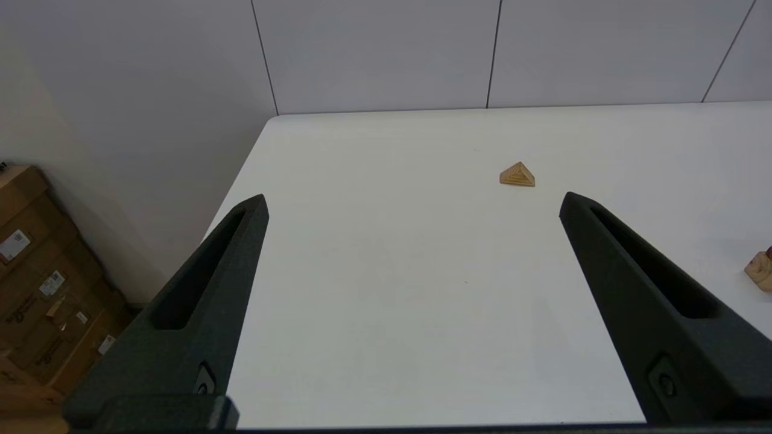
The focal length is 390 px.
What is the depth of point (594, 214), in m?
0.106
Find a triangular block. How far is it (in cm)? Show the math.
Pixel: (517, 175)
Endpoints: (502, 172), (532, 174)
Span in the image = sqrt((532 - 502)**2 + (174 - 172)**2) = 30 px
Real span ~ 4.1 cm
Depth = focal length * real span / span in the image = 390 * 4.1 / 30 = 53.3 cm
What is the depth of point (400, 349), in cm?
35.5
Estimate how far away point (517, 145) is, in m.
0.623
